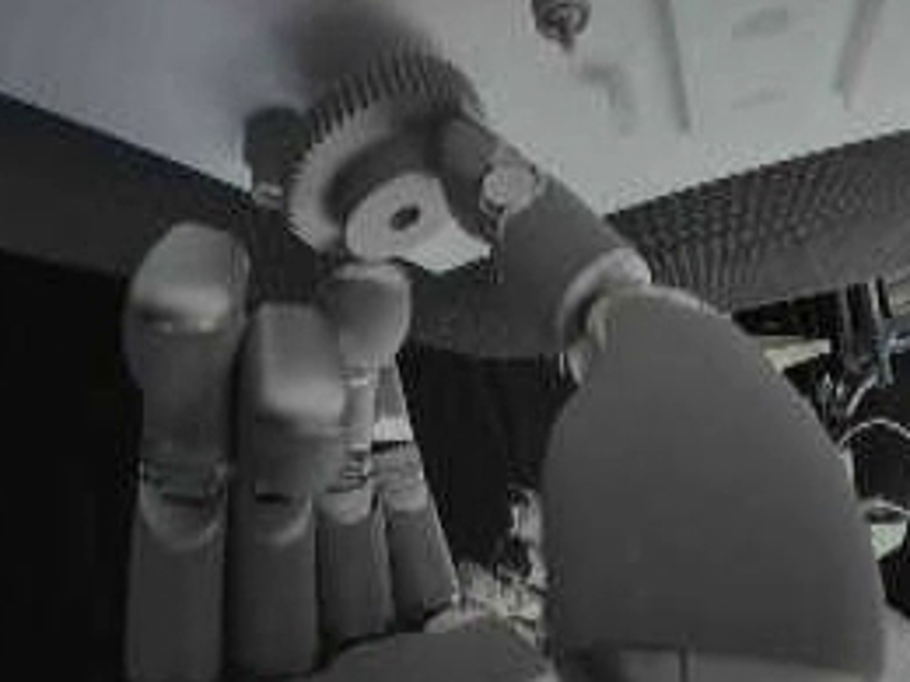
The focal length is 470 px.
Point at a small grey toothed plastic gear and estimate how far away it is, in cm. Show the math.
Position in the image: (407, 99)
Opposite edges: (285, 209), (453, 72)
Span in pixels = sqrt((453 - 285)^2 + (209 - 72)^2) = 217 px
Physical span: about 5.6 cm
Distance = focal length * physical span / span in pixels = 470 * 5.6 / 217 = 12.1 cm
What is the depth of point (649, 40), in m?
0.124
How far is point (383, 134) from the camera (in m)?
0.124
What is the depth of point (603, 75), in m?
0.139
